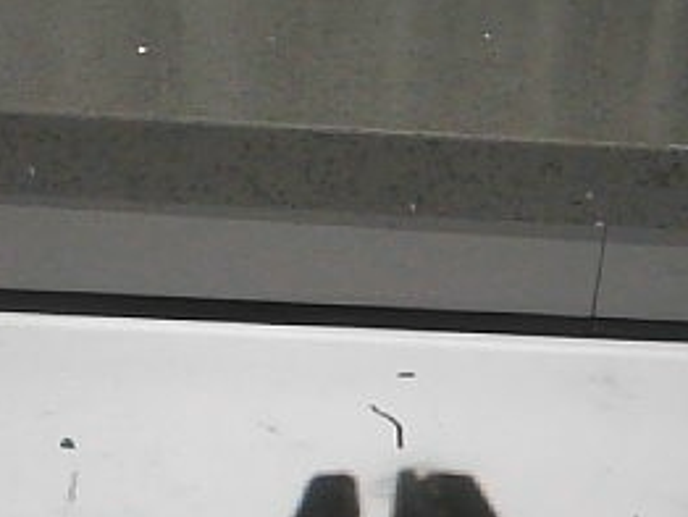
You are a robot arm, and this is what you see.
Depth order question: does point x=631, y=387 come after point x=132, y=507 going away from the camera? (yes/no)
yes
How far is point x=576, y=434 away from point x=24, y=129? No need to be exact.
27 centimetres
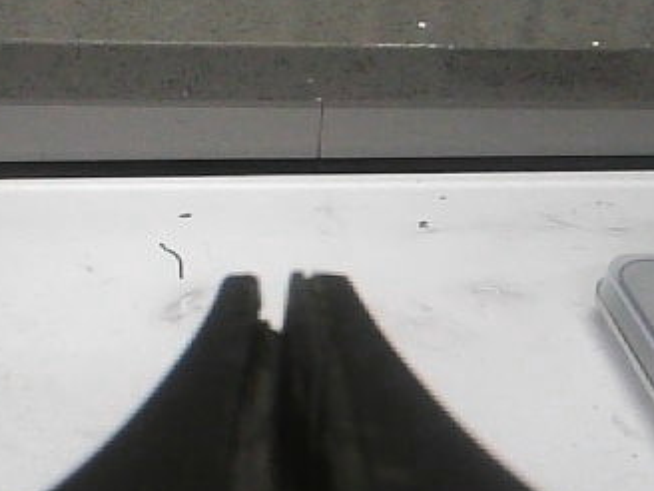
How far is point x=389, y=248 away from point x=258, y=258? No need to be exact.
8 centimetres
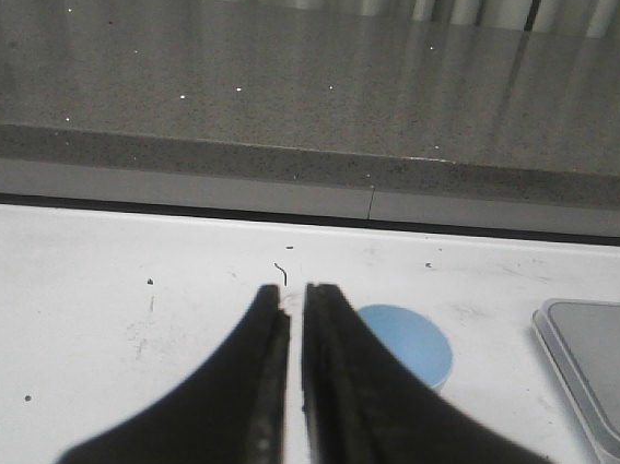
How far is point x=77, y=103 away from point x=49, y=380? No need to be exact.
31 centimetres
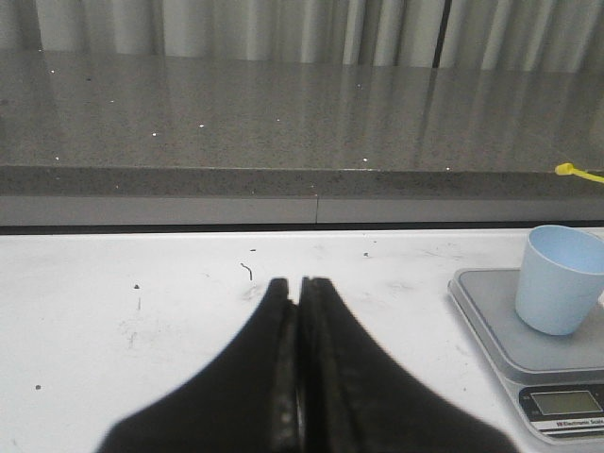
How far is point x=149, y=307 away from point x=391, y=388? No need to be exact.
46 centimetres
